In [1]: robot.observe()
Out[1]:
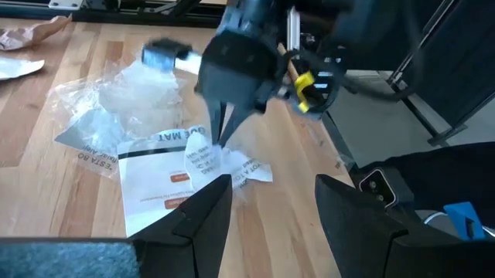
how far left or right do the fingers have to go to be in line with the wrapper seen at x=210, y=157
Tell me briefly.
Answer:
Best guess: 6.1 centimeters left.
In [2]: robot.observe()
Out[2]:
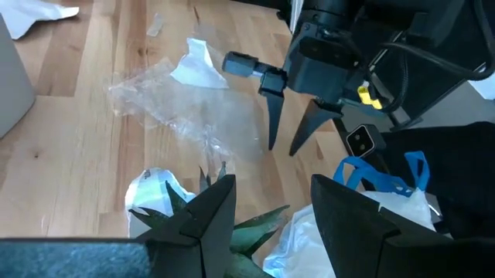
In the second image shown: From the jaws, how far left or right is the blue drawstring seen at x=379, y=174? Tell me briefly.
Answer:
Looks like 17.7 centimeters right.
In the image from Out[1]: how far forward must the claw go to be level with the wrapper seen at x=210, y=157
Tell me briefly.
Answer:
Around 20.4 centimeters forward.
